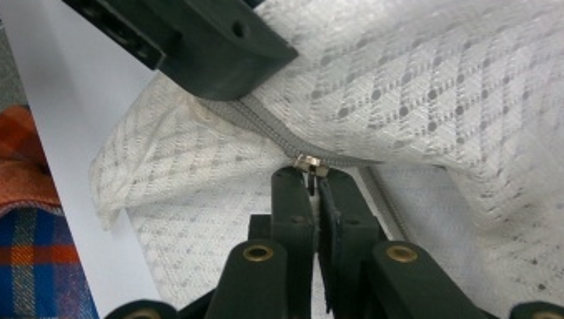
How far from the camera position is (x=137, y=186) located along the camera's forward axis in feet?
0.380

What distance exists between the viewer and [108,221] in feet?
0.456

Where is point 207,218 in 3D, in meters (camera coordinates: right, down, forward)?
(-0.027, 0.021, 0.127)

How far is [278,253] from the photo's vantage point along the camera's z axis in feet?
0.208

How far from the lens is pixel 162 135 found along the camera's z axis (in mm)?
115

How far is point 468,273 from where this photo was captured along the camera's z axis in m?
0.105

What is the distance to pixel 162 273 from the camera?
0.135m

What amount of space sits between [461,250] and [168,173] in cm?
9.0

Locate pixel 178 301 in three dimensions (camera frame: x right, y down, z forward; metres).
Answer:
(-0.037, 0.051, 0.126)

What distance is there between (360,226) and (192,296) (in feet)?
0.269

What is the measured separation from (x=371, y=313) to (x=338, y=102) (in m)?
0.052

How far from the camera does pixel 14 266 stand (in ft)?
0.622

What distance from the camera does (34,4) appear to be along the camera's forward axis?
0.597ft

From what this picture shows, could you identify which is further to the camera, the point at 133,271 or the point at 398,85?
the point at 133,271

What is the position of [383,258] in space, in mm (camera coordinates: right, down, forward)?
(18, 17, 62)

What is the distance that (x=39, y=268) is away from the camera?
0.192 metres

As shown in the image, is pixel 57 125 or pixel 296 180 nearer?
pixel 296 180

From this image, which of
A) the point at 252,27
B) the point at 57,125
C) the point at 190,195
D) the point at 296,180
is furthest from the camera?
the point at 57,125

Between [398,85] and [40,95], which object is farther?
[40,95]

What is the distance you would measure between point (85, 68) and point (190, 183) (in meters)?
0.098

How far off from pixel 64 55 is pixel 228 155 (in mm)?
118

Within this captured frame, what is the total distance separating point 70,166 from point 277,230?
0.412 feet

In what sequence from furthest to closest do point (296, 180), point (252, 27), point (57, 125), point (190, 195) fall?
point (57, 125)
point (190, 195)
point (296, 180)
point (252, 27)
